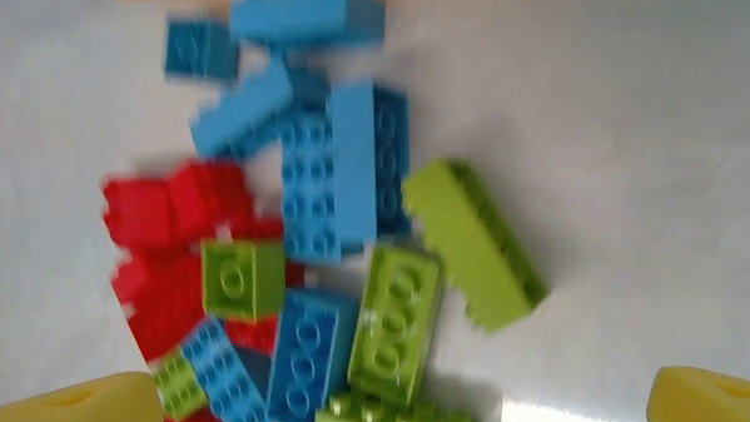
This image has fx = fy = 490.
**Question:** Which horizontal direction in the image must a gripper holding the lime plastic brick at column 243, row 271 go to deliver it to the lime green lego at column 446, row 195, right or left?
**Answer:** right

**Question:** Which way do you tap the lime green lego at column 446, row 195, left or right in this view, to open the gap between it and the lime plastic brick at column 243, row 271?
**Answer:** right

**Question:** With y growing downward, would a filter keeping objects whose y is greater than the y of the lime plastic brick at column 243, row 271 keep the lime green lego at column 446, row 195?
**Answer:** no

